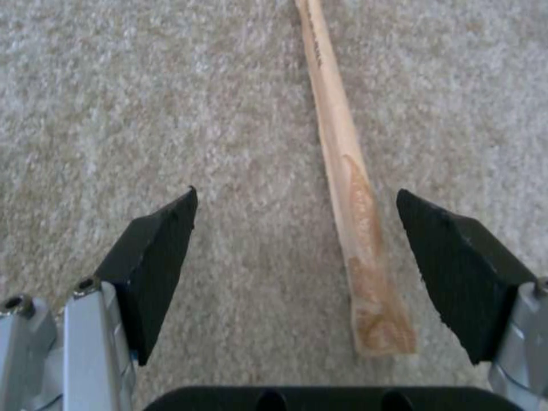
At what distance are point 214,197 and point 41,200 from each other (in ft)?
0.253

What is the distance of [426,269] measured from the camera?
107mm

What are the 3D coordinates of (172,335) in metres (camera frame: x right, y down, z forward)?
(-0.040, 0.039, 0.109)

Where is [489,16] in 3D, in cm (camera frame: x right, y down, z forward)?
(14.6, -9.6, 18.3)

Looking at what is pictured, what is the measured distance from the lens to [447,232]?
96 millimetres

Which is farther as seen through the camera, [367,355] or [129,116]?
[129,116]

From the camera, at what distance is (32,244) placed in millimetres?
116

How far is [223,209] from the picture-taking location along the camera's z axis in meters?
0.126

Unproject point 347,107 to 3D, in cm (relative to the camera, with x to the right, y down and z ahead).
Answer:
(3.7, -3.8, 13.9)

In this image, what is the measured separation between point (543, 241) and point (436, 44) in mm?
102

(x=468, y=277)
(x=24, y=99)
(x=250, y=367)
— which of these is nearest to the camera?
(x=468, y=277)

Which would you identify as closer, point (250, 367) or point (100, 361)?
point (100, 361)

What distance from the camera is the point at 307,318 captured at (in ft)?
0.375

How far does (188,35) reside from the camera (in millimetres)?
157

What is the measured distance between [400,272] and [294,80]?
92 mm

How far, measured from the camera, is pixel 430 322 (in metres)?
0.120

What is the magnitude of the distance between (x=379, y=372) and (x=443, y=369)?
2.8cm

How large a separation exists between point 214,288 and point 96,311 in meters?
0.051

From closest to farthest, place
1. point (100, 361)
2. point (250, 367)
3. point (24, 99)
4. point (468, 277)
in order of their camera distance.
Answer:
point (100, 361)
point (468, 277)
point (250, 367)
point (24, 99)

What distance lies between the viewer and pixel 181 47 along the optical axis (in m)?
0.155

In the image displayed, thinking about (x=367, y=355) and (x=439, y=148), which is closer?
(x=367, y=355)

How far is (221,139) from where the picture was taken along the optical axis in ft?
0.450
